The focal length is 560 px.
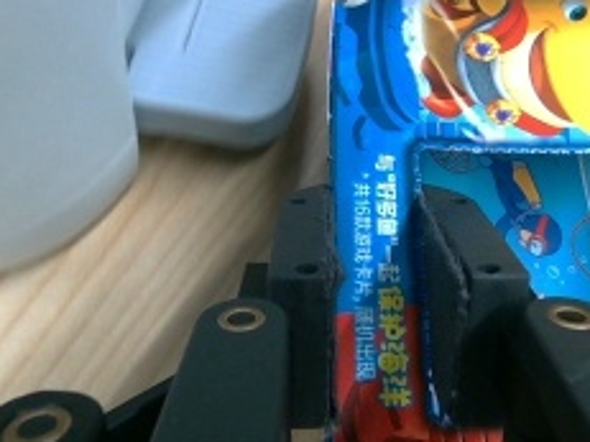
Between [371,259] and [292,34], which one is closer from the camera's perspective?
[371,259]

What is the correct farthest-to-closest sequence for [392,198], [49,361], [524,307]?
[49,361], [392,198], [524,307]

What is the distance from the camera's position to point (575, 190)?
0.399 ft

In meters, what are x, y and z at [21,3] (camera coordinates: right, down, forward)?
(-0.038, -0.030, 0.082)

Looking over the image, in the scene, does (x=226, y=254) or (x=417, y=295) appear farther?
(x=226, y=254)

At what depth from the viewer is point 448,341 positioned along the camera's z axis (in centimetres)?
7.6

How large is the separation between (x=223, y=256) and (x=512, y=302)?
0.086m

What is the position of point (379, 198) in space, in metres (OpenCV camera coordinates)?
(0.014, -0.004, 0.092)

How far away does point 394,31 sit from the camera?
105 mm

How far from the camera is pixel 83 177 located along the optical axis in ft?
0.399

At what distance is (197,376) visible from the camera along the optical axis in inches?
2.45

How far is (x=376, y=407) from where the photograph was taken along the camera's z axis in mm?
78

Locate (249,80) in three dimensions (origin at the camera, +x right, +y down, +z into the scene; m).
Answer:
(-0.010, -0.033, 0.133)

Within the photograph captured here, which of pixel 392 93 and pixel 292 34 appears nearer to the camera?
pixel 392 93

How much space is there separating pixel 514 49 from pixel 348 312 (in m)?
0.060

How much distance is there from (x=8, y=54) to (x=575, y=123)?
9.4 centimetres

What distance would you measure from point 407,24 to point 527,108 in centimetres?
2.8

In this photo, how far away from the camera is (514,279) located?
7.1 cm

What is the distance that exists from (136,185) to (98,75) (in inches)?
1.93

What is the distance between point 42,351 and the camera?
128 mm

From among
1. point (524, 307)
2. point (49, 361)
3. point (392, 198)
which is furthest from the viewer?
point (49, 361)

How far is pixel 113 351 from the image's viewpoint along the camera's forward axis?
0.130 metres

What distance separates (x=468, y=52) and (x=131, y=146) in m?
0.076
